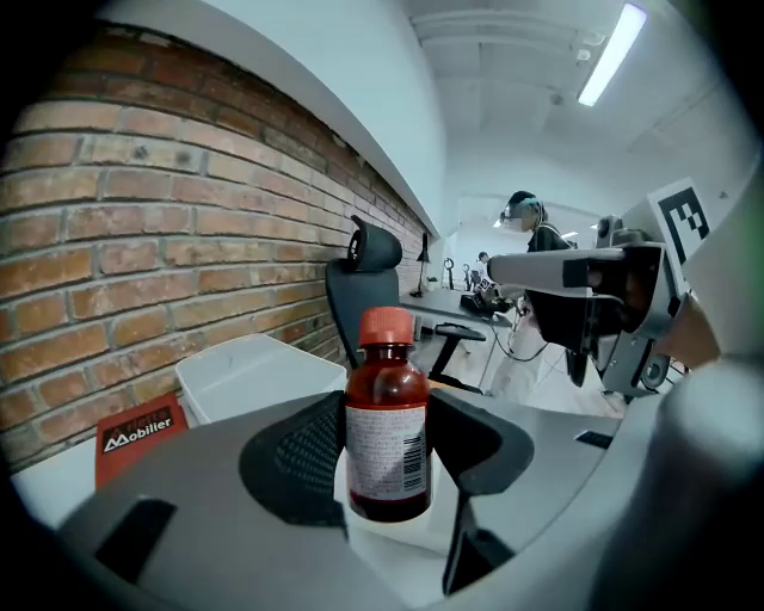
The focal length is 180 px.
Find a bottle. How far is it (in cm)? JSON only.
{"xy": [388, 393], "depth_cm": 7.1}
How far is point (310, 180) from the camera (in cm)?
44.5
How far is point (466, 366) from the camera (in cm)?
177.1
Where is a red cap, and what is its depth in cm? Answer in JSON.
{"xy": [383, 325], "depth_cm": 8.7}
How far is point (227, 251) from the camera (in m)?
0.291
